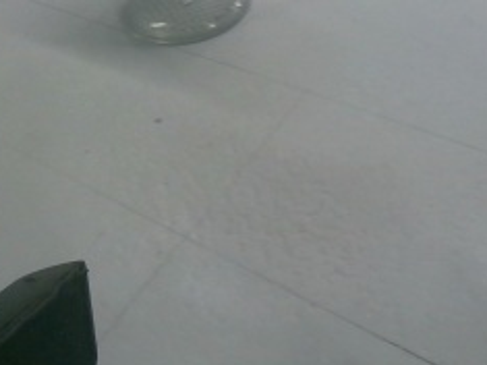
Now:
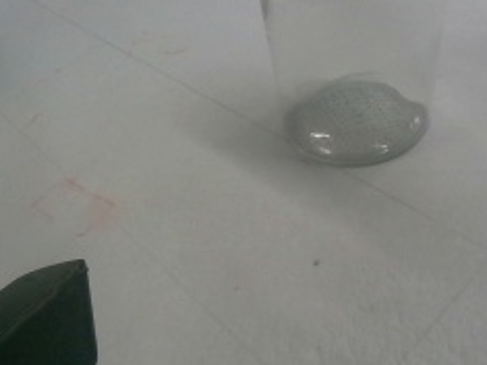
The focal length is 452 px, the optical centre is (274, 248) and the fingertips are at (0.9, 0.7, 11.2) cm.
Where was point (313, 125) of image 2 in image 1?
[148, 15]
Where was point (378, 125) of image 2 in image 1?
[206, 8]
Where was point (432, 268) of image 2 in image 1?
[257, 109]
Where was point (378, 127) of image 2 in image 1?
[206, 10]
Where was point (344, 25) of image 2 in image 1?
out of view
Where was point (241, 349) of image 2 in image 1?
[97, 195]
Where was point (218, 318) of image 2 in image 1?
[73, 176]
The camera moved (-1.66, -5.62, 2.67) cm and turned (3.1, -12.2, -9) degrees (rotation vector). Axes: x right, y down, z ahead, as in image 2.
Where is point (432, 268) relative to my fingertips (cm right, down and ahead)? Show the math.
Match in image 1: (257, 109)
Lens distortion: small
Corrected for the turn = (257, 109) rotated by (-3.1, 12.2, 9) degrees = (374, 140)
Parallax in y = 140 - 268 = -128 px
Pixels from centre = 140 - 248 = -108 px
Depth = (focal length * move down - pixels from centre * move ahead) / parallax = (452 * (-5.62) - (-108) * 2.67) / (-128) = (-2540.24 - (-288.36)) / (-128) = -2251.88 / (-128) = 17.6 cm
Right of the camera = (x - centre x) * depth / focal length = (432 - 274) * 17.6 / 452 = 6.2 cm
Down from the camera = (y - centre y) * depth / focal length = (268 - 248) * 17.6 / 452 = 0.8 cm
Offset = (right, down, depth) - fingertips = (6.2, 0.8, 17.6) - (0.9, 0.7, 11.2) = (5.3, 0.1, 6.4) cm
Between the fingers? no
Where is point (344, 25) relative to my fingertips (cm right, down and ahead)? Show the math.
Match in image 1: out of view, so can't triangulate
Depth ≈ 17.0 cm
Right of the camera = (x - centre x) * depth / focal length = (344 - 274) * 17.0 / 452 = 2.6 cm
Down from the camera = (y - centre y) * depth / focal length = (25 - 248) * 17.0 / 452 = -8.4 cm
Offset = (right, down, depth) - fingertips = (2.6, -8.4, 17.0) - (0.9, 0.7, 11.2) = (1.7, -9.1, 5.8) cm
Between the fingers? no
